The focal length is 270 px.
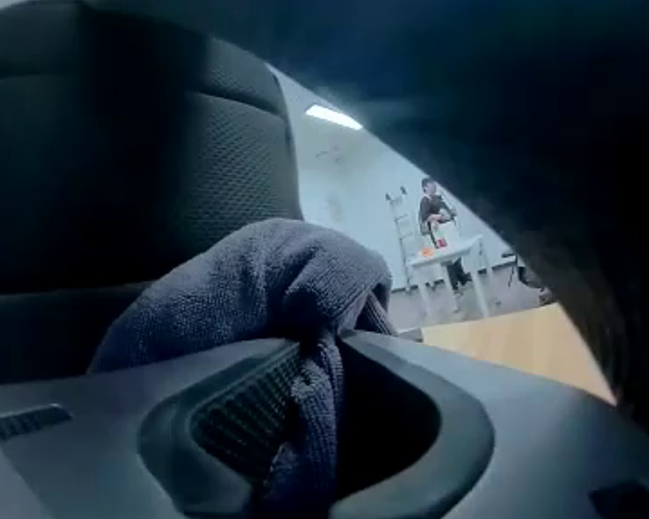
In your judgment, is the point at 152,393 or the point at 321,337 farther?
the point at 321,337

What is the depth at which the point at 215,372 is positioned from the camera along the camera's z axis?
0.08 metres

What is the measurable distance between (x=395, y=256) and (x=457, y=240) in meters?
2.72

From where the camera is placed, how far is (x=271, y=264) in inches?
4.35

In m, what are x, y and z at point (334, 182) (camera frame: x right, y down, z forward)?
(0.202, -1.531, 5.328)

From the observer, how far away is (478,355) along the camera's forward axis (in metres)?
0.44

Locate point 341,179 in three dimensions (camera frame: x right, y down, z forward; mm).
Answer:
(362, -1661, 5503)

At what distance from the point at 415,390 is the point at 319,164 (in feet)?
17.61

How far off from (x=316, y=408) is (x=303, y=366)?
0.051ft

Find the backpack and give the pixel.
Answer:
[60,157]

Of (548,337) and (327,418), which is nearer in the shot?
(327,418)

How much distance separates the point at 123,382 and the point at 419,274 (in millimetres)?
2673

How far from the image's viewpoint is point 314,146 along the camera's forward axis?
15.560ft

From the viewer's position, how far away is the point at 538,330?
1.359ft

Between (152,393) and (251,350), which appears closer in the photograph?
(152,393)

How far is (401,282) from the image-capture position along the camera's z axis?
16.748 ft

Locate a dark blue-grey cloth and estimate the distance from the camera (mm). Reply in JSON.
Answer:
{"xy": [258, 283], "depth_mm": 108}

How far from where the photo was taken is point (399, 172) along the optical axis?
4.75 metres

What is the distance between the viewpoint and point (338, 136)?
4.62 m
